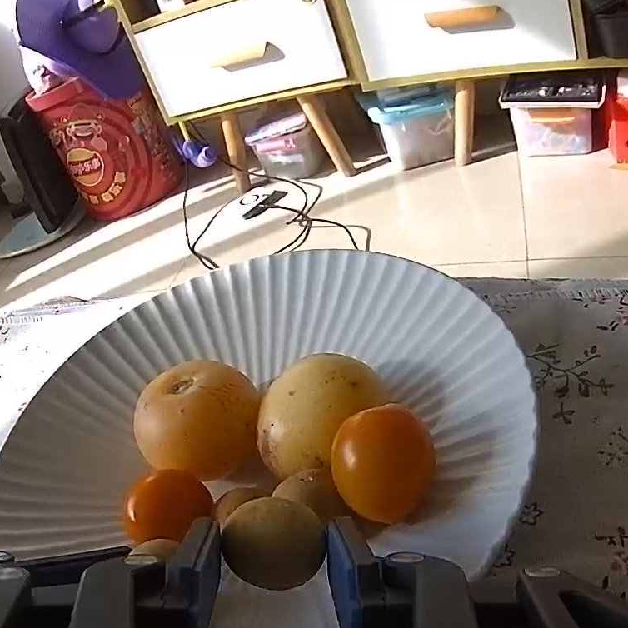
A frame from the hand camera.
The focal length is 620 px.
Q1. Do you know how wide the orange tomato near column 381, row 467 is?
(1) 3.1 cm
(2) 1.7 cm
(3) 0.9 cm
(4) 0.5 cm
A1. (1)

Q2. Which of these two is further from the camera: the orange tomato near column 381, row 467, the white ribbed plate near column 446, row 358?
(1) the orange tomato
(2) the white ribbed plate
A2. (2)

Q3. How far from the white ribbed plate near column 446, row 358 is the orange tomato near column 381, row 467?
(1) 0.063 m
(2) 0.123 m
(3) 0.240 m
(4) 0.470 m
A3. (1)

